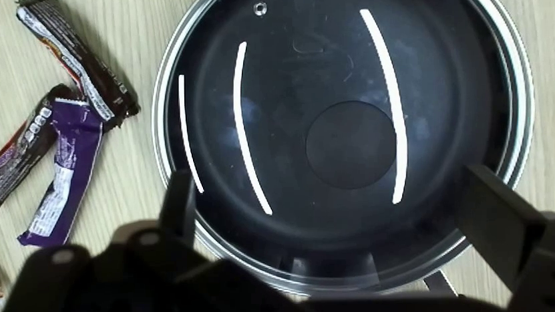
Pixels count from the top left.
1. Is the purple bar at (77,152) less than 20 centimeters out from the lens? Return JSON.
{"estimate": false}
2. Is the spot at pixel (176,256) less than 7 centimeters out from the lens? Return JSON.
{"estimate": false}
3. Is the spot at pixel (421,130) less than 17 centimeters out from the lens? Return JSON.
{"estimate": false}
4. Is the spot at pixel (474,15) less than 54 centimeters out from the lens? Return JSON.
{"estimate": true}
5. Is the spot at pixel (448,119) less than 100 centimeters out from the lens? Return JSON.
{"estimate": true}
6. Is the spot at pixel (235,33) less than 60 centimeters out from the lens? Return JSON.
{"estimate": true}
